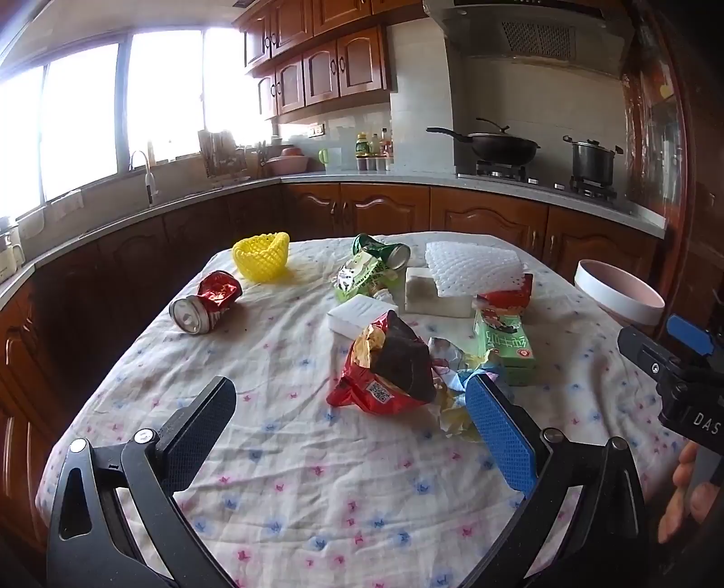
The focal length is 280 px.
- camera-to-pixel column 320, row 323 distance: 0.32 m
- pixel column 498, row 287 distance to camera: 0.26 m
- depth of pixel column 401, row 175: 1.01 m
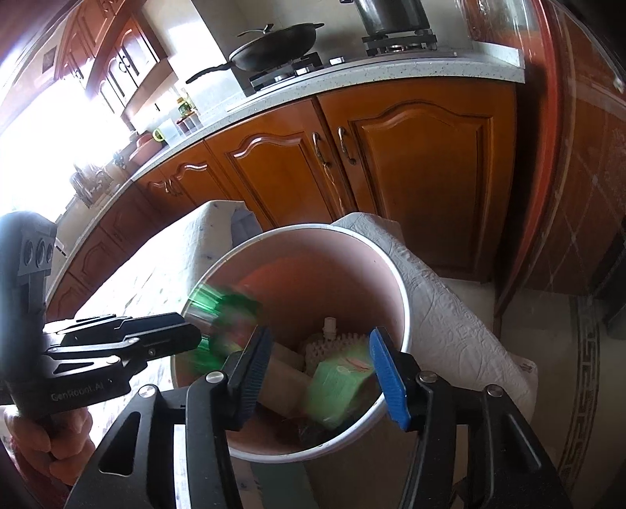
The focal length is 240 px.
- camera-to-pixel column 484, row 309 distance: 0.68 m
- pixel column 171, row 130 distance to camera: 1.19 m
- depth of pixel column 150, row 213: 1.26 m
